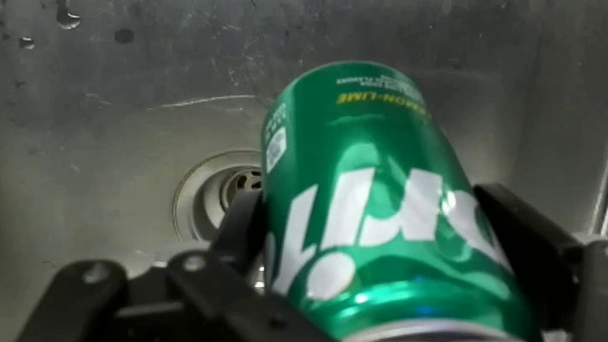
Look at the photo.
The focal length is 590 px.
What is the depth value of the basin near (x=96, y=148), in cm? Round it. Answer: The depth is 41 centimetres.
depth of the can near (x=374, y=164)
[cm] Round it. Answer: Close to 14 centimetres.
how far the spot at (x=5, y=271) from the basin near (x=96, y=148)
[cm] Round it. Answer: Just about 12 centimetres.
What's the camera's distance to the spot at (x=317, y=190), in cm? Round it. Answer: Depth: 14 centimetres.
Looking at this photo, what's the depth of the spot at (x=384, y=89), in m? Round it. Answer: Approximately 0.17 metres.
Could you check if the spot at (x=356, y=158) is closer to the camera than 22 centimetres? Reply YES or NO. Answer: YES
